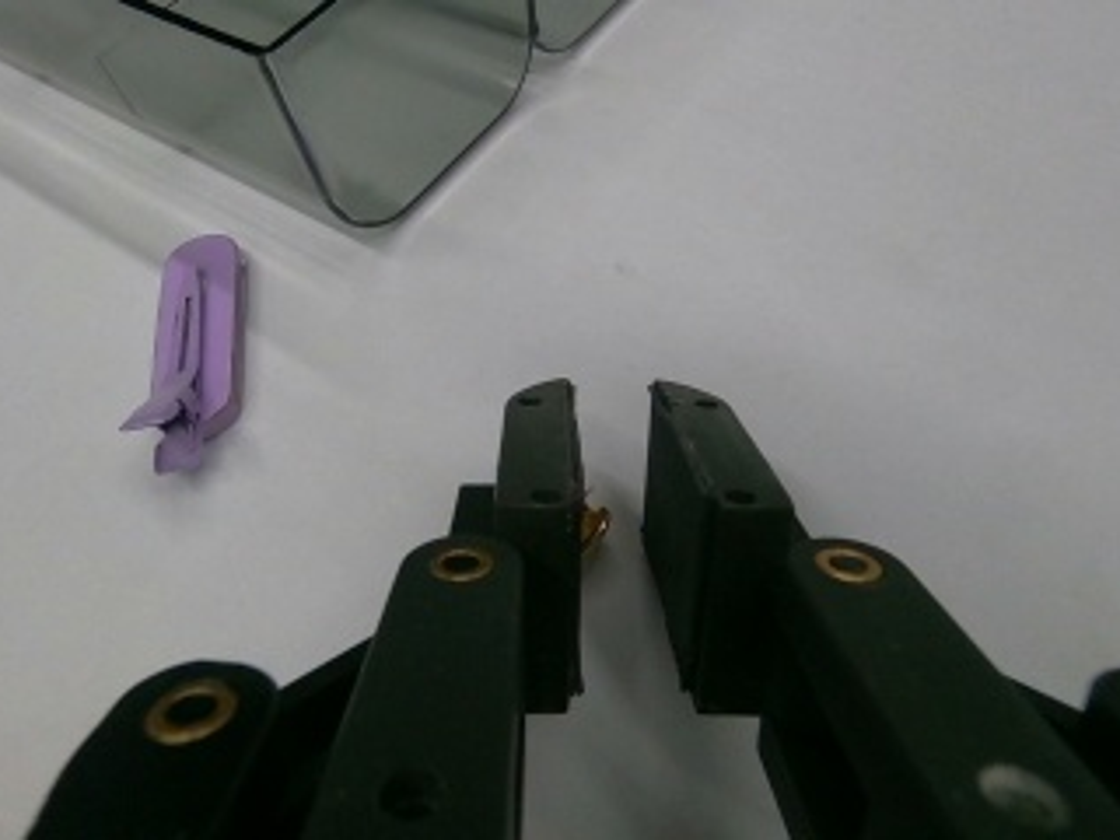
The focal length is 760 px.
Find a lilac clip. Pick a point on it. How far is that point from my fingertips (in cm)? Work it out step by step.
Where the fingertips would meet: pixel (608, 463), depth ≈ 11.2 cm
Lilac clip: pixel (190, 407), depth ≈ 12.5 cm
Ahead = object depth - fingertip depth = 12.5 - 11.2 = 1.3 cm
Right of the fingertips ≈ -6.8 cm
Down from the fingertips ≈ -0.8 cm
Total distance = sqrt(ahead^2 + right^2 + down^2) = sqrt(1.3^2 + (-6.8)^2 + (-0.8)^2) = 7.0 cm
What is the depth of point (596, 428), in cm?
12.3
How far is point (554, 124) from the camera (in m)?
0.16
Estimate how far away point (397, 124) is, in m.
0.14
